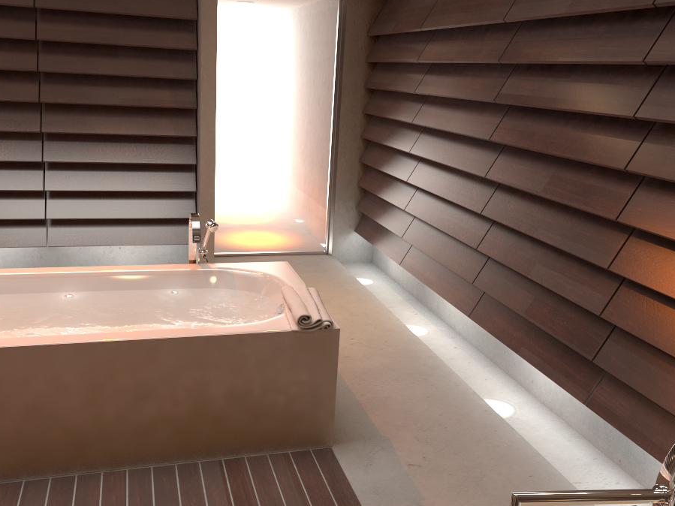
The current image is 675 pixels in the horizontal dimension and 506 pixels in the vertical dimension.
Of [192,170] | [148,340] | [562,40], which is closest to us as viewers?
[148,340]

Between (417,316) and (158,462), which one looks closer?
(158,462)

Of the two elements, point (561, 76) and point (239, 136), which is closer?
point (561, 76)

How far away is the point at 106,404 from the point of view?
7.61ft

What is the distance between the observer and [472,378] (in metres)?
3.48

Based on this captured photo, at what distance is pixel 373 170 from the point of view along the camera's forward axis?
16.9 feet

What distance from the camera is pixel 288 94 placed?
16.3ft

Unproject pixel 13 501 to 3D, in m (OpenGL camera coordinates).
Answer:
(-1.07, -0.82, -2.19)

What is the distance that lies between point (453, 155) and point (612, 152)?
4.27ft

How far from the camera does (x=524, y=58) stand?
3.03 metres

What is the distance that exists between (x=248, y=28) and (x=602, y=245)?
315 centimetres

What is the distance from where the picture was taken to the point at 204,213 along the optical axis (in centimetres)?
449

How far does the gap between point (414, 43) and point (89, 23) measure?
2.08 meters

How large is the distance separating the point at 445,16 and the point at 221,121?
1.86 metres

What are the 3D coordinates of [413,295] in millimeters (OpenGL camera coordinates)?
(536, -300, -4718)

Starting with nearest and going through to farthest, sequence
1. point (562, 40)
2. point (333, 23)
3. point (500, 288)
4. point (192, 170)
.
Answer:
point (562, 40)
point (500, 288)
point (192, 170)
point (333, 23)

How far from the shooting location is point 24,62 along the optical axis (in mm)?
4102

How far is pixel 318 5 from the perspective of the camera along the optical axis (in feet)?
16.0

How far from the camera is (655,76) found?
7.82 ft

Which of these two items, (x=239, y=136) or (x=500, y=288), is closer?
(x=500, y=288)

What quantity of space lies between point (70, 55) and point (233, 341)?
2.73 metres

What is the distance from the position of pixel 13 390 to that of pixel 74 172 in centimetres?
249

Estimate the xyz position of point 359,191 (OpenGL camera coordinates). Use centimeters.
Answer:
(17, 49, -531)
